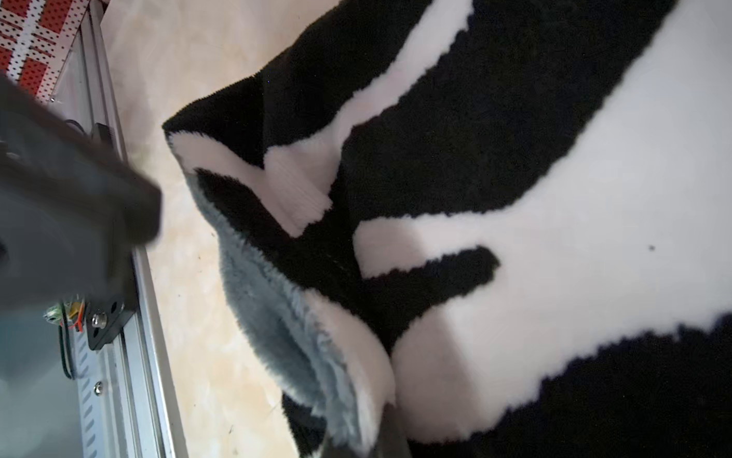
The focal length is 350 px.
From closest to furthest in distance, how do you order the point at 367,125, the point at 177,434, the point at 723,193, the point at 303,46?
the point at 723,193, the point at 367,125, the point at 303,46, the point at 177,434

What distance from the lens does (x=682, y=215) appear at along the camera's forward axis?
81 millimetres

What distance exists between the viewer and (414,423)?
3.92 inches

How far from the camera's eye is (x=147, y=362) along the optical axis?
0.262m

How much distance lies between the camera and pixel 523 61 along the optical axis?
0.333 ft

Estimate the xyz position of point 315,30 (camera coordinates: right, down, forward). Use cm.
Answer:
(-2.2, -8.1, 15.5)

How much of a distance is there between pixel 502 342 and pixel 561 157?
4.9cm

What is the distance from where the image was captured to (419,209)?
0.384ft

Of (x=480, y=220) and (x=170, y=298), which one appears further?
(x=170, y=298)

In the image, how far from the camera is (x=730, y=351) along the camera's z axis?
73 millimetres

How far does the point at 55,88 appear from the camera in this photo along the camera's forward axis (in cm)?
54.1

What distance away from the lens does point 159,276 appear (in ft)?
0.870

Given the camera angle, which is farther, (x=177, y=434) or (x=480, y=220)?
(x=177, y=434)

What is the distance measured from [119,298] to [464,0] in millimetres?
310

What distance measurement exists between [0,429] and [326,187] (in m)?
0.624

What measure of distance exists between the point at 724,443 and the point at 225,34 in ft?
0.997

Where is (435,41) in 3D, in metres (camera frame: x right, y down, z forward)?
(0.023, -0.059, 0.120)

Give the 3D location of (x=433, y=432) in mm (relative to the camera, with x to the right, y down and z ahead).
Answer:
(19, 53, 97)

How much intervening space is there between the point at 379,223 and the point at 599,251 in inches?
2.56

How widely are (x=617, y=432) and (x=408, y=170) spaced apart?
8.6cm

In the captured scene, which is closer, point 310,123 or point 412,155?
point 412,155

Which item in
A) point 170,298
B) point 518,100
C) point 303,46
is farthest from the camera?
point 170,298

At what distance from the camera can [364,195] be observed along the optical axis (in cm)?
13.1
